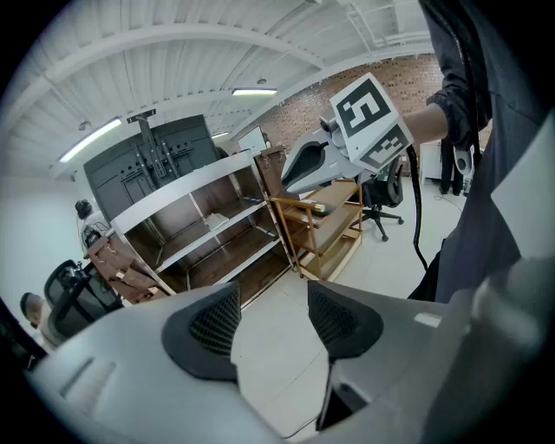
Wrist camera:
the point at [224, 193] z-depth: 102 cm
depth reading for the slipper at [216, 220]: 74 cm
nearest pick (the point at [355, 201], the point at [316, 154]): the point at [316, 154]
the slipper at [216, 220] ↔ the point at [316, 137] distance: 72 cm
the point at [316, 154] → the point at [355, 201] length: 123 cm
